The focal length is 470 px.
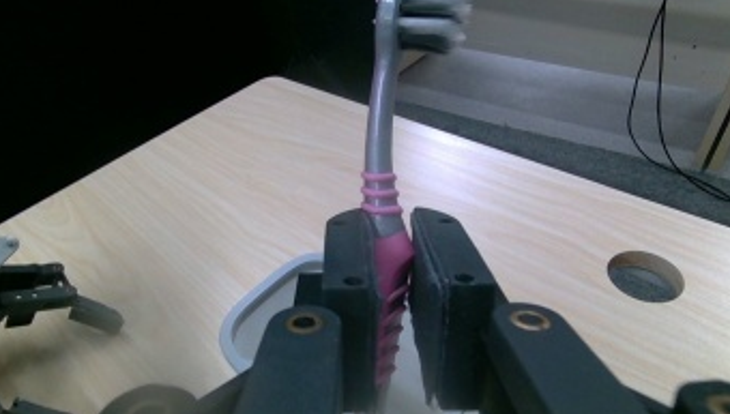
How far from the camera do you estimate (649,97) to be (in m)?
1.404

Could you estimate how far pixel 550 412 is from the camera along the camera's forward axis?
0.053 metres

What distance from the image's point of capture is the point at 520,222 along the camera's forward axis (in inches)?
16.03

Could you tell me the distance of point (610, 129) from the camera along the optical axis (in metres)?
1.553

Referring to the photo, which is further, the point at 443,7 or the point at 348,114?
the point at 348,114

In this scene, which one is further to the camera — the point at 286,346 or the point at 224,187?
the point at 224,187

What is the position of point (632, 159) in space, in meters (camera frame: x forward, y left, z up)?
(1.526, -0.854, 0.151)

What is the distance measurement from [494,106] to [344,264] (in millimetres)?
1836

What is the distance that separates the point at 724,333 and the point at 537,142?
4.737 ft

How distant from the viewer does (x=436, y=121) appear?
188.9 centimetres

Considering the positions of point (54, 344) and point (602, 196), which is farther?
point (602, 196)

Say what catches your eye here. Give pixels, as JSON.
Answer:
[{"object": "grey-and-pink plastic toothbrush", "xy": [381, 179]}]

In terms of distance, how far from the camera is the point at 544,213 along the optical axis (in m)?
0.412

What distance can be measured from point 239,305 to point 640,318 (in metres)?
0.270

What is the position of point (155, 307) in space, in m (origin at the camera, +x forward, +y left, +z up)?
(0.388, 0.179, -0.086)

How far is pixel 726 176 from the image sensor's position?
1.407 meters

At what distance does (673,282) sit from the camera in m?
0.351

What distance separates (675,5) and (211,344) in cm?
135.9
